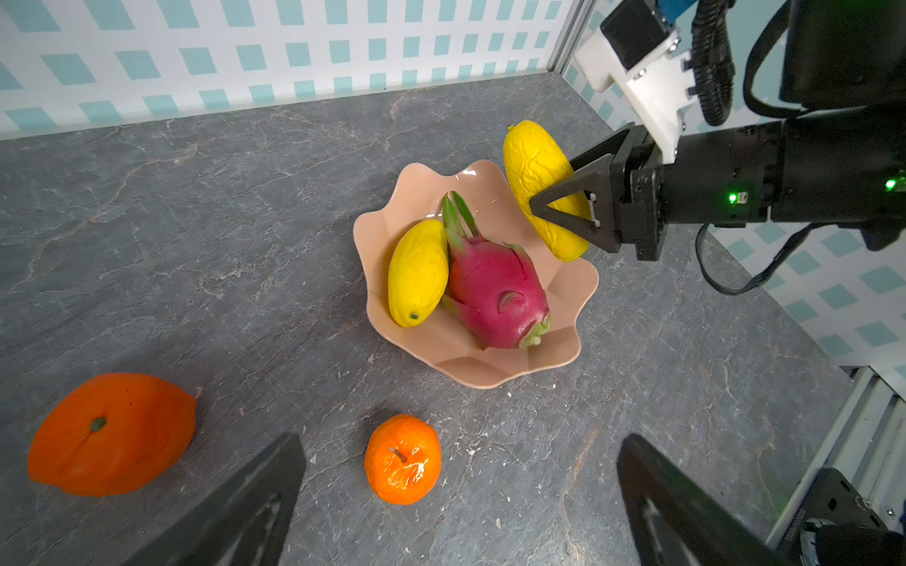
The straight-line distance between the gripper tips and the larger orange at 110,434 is 23.7 centimeters.
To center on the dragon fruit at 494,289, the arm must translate right.
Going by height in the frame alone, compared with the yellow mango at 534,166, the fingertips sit lower.
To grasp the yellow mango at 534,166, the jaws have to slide right.
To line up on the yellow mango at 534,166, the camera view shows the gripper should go up.
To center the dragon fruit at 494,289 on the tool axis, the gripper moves 3.6 centimeters right and 4.7 centimeters down.
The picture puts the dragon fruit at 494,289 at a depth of 27.7 centimeters.
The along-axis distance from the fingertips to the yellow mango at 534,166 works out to 21.5 centimeters.
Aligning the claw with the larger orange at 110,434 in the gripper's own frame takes 21.0 centimeters left and 8.1 centimeters down.
